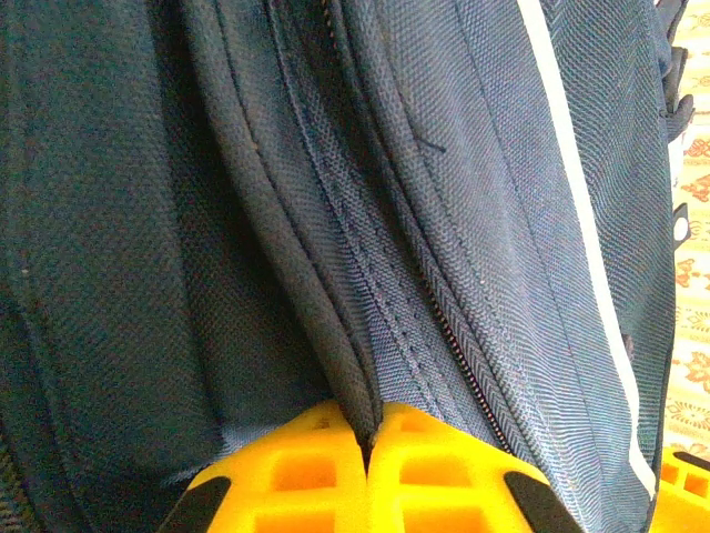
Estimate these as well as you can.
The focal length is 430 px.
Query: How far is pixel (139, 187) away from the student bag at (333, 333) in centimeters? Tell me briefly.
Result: roughly 4.1 cm
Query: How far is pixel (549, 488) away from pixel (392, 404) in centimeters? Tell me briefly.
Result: roughly 3.5 cm
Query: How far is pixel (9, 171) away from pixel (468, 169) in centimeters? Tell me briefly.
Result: roughly 8.3 cm
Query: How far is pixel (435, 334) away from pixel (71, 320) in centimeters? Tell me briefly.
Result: roughly 6.9 cm
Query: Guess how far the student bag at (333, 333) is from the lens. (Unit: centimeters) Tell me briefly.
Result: Approximately 8.0 cm.
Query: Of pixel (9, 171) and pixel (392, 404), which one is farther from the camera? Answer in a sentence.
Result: Pixel (392, 404) lies farther out.
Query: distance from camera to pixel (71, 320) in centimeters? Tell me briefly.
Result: About 7.1 cm.
